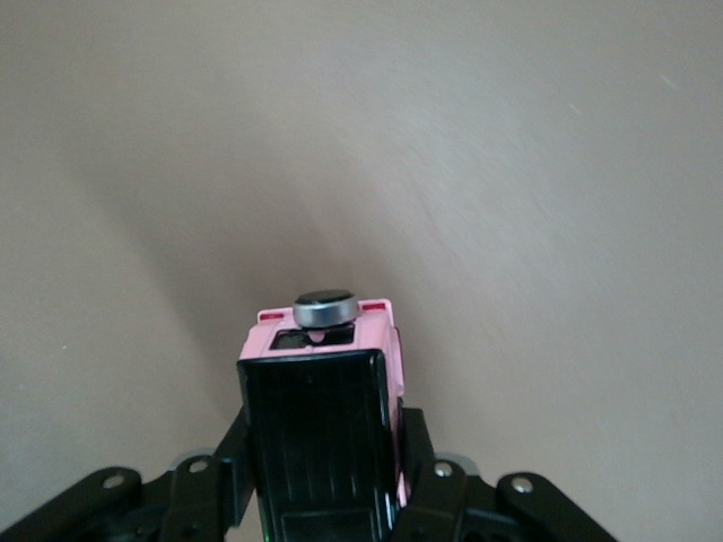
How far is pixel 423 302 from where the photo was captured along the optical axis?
21.1cm

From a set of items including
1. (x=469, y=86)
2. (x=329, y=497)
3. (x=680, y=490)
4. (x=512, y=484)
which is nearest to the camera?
(x=512, y=484)

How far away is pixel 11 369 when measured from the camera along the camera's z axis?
222 mm

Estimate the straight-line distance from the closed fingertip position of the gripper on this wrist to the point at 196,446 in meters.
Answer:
0.102

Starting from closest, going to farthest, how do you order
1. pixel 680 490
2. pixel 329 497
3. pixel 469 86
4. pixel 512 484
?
pixel 512 484 → pixel 329 497 → pixel 469 86 → pixel 680 490

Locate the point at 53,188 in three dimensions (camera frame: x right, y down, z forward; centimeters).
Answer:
(-15.0, -4.1, 20.9)

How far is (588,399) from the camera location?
0.215 m

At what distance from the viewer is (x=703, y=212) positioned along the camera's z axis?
7.91 inches

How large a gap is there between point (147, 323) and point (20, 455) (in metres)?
0.103

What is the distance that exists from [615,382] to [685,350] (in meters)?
0.036

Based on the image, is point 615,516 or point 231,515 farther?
point 615,516

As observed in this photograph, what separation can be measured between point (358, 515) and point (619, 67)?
0.693 feet

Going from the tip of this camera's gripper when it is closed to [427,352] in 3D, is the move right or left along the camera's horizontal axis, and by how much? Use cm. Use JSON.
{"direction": "right", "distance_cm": 4.2}

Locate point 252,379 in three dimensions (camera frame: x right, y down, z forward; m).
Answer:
(-0.033, 0.031, 0.127)

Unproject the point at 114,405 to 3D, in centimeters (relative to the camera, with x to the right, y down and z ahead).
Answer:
(-12.9, 6.9, 22.3)

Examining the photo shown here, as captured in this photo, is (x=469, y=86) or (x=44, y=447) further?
(x=44, y=447)

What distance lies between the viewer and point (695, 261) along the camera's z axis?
204mm

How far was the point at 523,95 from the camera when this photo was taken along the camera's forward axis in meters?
0.196

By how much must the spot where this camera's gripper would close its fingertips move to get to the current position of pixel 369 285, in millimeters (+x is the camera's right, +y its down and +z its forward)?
(14, -54, 47)

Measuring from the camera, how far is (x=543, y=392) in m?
0.215

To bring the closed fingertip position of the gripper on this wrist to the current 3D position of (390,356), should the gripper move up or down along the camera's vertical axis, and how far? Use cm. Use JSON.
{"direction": "up", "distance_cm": 3.2}

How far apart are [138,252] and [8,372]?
96mm

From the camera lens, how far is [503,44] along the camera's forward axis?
194 mm

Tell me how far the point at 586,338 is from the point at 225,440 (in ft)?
0.559

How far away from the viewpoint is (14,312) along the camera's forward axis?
21.8 centimetres

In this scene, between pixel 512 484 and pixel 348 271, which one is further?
pixel 348 271

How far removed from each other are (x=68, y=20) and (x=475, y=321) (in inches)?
9.24
